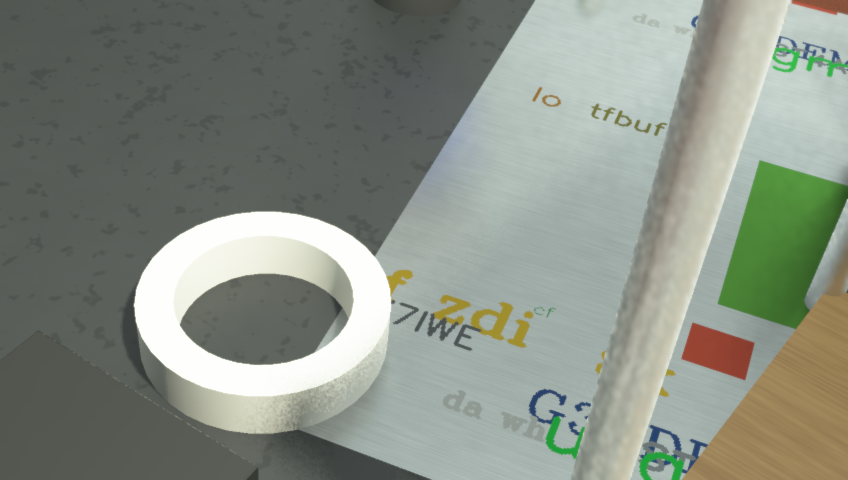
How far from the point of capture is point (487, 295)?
54.6 cm

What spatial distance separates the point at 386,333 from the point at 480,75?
223 millimetres

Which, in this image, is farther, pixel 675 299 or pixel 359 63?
pixel 359 63

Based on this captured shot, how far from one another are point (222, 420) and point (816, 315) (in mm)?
268

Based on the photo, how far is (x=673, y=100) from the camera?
0.67 m

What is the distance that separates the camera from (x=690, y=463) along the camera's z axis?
0.49 m

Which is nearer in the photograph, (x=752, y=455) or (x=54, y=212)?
(x=752, y=455)

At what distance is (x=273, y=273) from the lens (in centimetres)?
54.6

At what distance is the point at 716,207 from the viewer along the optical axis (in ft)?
0.83

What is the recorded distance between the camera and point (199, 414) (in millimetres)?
478

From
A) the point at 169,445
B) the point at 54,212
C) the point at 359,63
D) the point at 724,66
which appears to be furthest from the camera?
the point at 359,63

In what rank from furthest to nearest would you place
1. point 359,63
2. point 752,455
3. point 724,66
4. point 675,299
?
point 359,63, point 752,455, point 675,299, point 724,66

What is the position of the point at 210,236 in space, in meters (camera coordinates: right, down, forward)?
(-0.095, -0.002, 0.526)

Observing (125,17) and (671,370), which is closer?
(671,370)

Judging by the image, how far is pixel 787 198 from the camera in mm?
614

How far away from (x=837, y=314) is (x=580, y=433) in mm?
138

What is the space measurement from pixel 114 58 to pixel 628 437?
17.51 inches

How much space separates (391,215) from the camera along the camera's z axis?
1.908ft

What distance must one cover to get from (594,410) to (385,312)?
20.3 centimetres

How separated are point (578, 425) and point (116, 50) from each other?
1.129 feet

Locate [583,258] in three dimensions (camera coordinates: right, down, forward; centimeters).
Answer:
(7.7, 0.9, 57.0)

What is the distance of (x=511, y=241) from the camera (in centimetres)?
57.4

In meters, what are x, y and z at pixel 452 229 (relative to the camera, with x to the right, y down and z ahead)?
(0.014, -0.005, 0.577)
